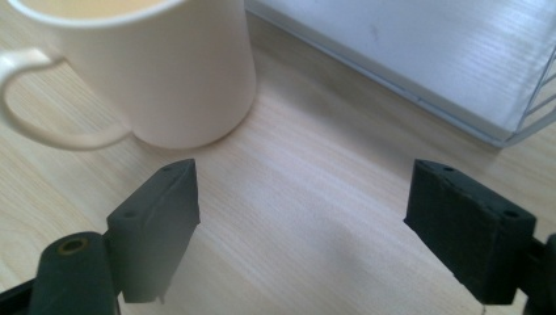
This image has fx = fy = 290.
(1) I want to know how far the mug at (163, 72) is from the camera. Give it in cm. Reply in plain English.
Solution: Relative to the camera, the mug at (163, 72) sits at a depth of 11 centimeters.
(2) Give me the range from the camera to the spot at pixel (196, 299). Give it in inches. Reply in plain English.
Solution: The spot at pixel (196, 299) has a depth from the camera of 5 inches.
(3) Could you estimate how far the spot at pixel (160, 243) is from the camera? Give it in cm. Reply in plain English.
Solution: Seen from the camera, the spot at pixel (160, 243) lies at a depth of 7 centimeters.
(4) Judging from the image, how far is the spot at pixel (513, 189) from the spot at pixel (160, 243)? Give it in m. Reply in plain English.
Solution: From the spot at pixel (513, 189) to the spot at pixel (160, 243) it is 0.18 meters.
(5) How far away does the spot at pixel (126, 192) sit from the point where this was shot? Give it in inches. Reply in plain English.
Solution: Seen from the camera, the spot at pixel (126, 192) lies at a depth of 6 inches.
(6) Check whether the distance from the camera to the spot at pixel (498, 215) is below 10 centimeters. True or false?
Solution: true
